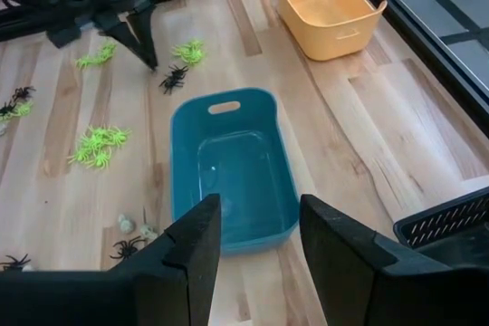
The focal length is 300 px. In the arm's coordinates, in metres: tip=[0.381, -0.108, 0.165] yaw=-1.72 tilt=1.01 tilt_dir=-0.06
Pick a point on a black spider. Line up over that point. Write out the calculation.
Black spider: at (129, 244)
Spot straight below the gripper: (280, 303)
Error right in the picture ≈ -0.140 m
Error up in the picture ≈ 0.053 m
Picture right, in the arm's axes = (cos(yaw), sin(yaw)) = (cos(-1.72), sin(-1.72)) = (-0.149, -0.989)
Picture up, in the arm's axes = (-sin(yaw), cos(yaw)) = (0.989, -0.149)
Move = error right · picture right + error up · picture up = -0.140 · (-0.149, -0.989) + 0.053 · (0.989, -0.149) = (0.073, 0.131) m
Goal = tip + move = (0.381, -0.108) + (0.073, 0.131) = (0.454, 0.023) m
Length of the move = √(0.073² + 0.131²) = 0.150 m
Lined up before moving (within 0.02 m)? 0.150 ≥ 0.02, so no
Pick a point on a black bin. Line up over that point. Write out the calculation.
Black bin: at (471, 231)
Spot straight below the gripper: (280, 303)
Error right in the picture ≈ 0.165 m
Error up in the picture ≈ 0.049 m
Picture right, in the arm's axes = (cos(yaw), sin(yaw)) = (cos(-1.72), sin(-1.72)) = (-0.149, -0.989)
Picture up, in the arm's axes = (-sin(yaw), cos(yaw)) = (0.989, -0.149)
Move = error right · picture right + error up · picture up = 0.165 · (-0.149, -0.989) + 0.049 · (0.989, -0.149) = (0.024, -0.170) m
Goal = tip + move = (0.381, -0.108) + (0.024, -0.170) = (0.405, -0.278) m
Length of the move = √(0.024² + (-0.170)²) = 0.172 m
Lined up before moving (within 0.02 m)? 0.172 ≥ 0.02, so no
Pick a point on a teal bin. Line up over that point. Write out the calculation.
Teal bin: at (229, 163)
Spot straight below the gripper: (280, 303)
Error right in the picture ≈ -0.043 m
Error up in the picture ≈ 0.135 m
Picture right, in the arm's axes = (cos(yaw), sin(yaw)) = (cos(-1.72), sin(-1.72)) = (-0.149, -0.989)
Picture up, in the arm's axes = (-sin(yaw), cos(yaw)) = (0.989, -0.149)
Move = error right · picture right + error up · picture up = -0.043 · (-0.149, -0.989) + 0.135 · (0.989, -0.149) = (0.140, 0.022) m
Goal = tip + move = (0.381, -0.108) + (0.140, 0.022) = (0.521, -0.086) m
Length of the move = √(0.140² + 0.022²) = 0.142 m
Lined up before moving (within 0.02 m)? 0.142 ≥ 0.02, so no
